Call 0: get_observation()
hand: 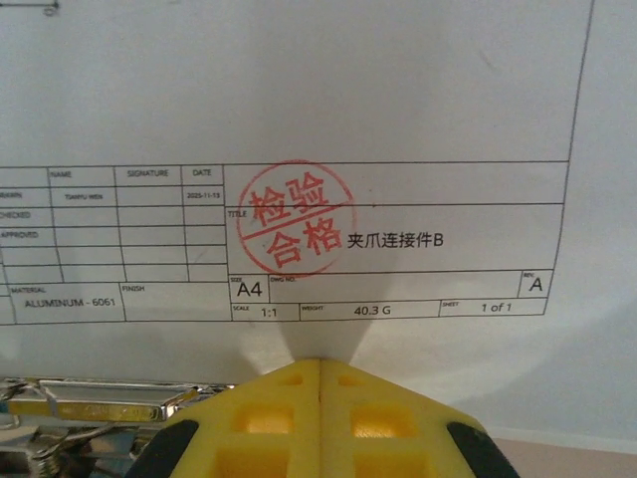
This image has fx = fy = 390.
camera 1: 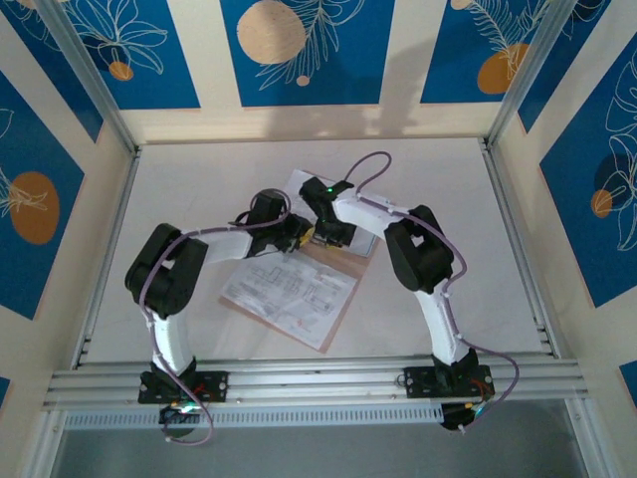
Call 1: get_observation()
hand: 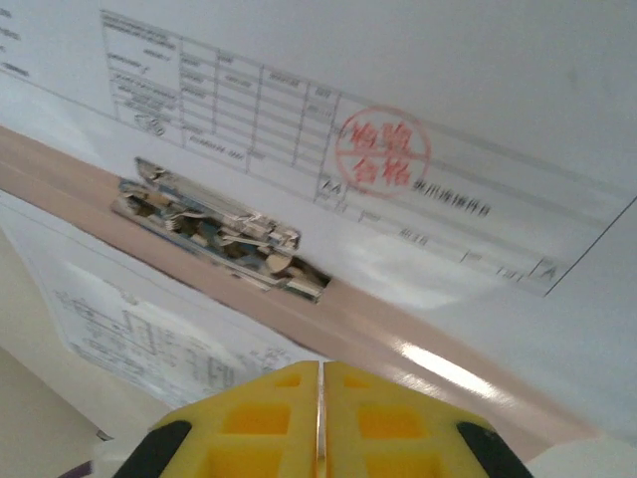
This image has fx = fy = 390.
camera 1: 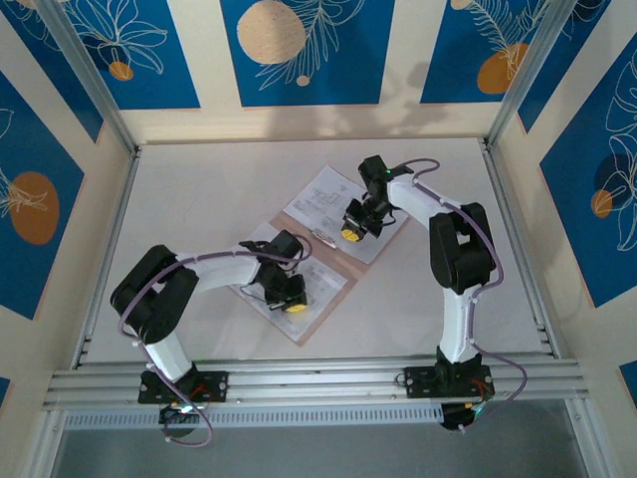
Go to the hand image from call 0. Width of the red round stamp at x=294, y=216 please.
0.9 in.

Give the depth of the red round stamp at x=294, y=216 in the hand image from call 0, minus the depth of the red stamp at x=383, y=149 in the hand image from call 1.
-0.9 in.

